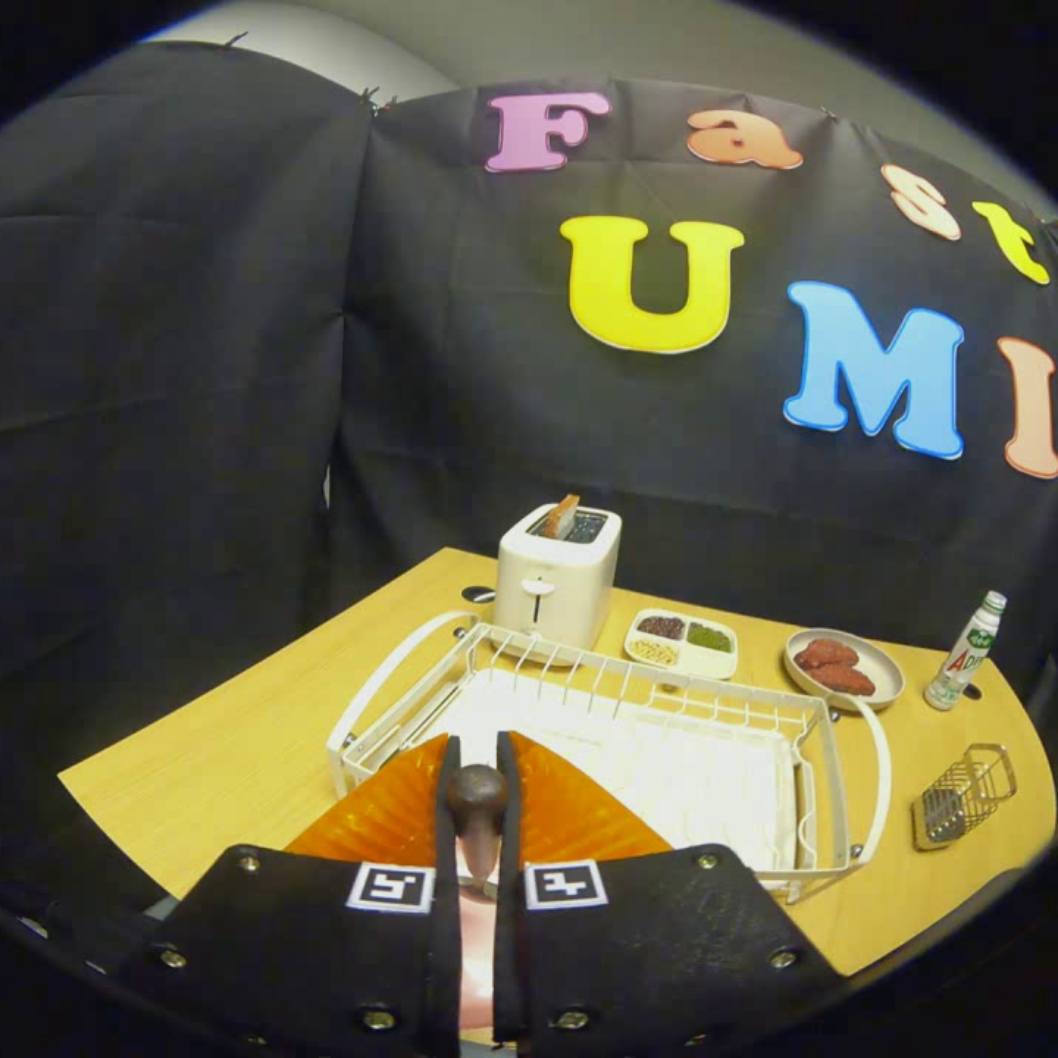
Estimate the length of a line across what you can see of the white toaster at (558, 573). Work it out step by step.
Physical size ≈ 13.5 cm
Endpoints: (498, 563), (611, 582)
Apparent size = √((611 − 498)² + (582 − 563)²) = 115 px
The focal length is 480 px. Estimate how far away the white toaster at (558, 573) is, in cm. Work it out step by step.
Depth = focal length × physical size / apparent size = 480 × 13.5 / 115 = 56.3 cm
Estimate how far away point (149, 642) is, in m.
0.70
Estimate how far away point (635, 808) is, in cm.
34.3
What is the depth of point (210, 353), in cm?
66.7
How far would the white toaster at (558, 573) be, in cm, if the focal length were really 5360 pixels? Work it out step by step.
Depth = focal length × physical size / apparent size = 5360 × 13.5 / 115 = 629.2 cm
